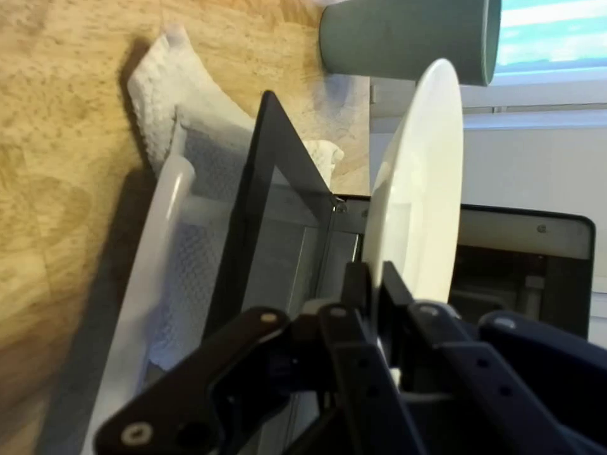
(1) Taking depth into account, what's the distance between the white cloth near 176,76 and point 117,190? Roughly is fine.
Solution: 6 centimeters
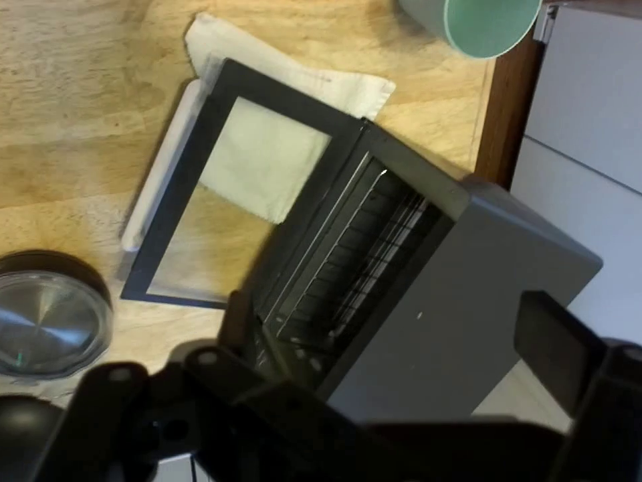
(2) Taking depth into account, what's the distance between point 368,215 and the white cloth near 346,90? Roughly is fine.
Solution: 16 centimeters
